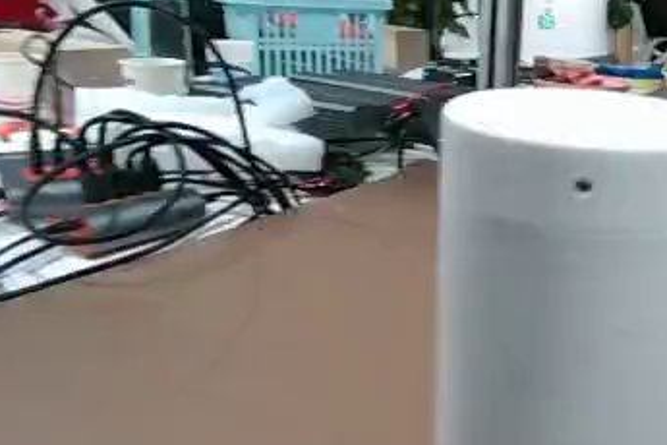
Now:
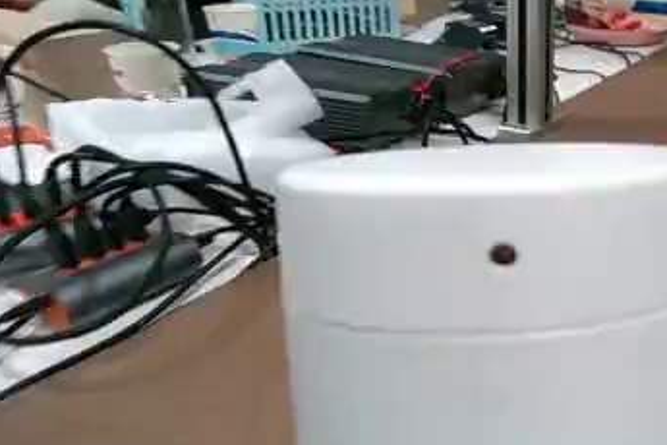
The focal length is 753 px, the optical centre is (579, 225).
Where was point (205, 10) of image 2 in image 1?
[207, 43]
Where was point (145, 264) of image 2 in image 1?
[160, 206]
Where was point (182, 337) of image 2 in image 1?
[190, 259]
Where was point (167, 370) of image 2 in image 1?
[178, 277]
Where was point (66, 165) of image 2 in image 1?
[95, 127]
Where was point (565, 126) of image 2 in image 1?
hidden
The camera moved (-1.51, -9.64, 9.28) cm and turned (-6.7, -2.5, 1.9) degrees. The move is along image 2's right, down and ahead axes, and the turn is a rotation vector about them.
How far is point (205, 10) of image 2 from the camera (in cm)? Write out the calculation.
Same point in image 1: (207, 43)
Lens distortion: small
With the camera's turn undone = (207, 43) rotated by (6.7, 2.5, -1.9) degrees = (228, -36)
Shift in y = -36 - 10 = -46 px
Pixels from centre = -36 - 225 = -261 px
Depth = (focal length * move down - pixels from centre * move ahead) / shift = (753 * (-9.64) - (-261) * 9.28) / (-46) = (-7258.92 - (-2422.08)) / (-46) = -4836.84 / (-46) = 105.1 cm
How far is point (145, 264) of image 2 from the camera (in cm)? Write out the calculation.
Same point in image 1: (160, 206)
Lens distortion: small
With the camera's turn undone = (160, 206) rotated by (6.7, 2.5, -1.9) degrees = (197, 132)
Shift in y = 132 - 264 = -132 px
Pixels from centre = 132 - 225 = -93 px
Depth = (focal length * move down - pixels from centre * move ahead) / shift = (753 * (-9.64) - (-93) * 9.28) / (-132) = (-7258.92 - (-863.04)) / (-132) = -6395.88 / (-132) = 48.5 cm
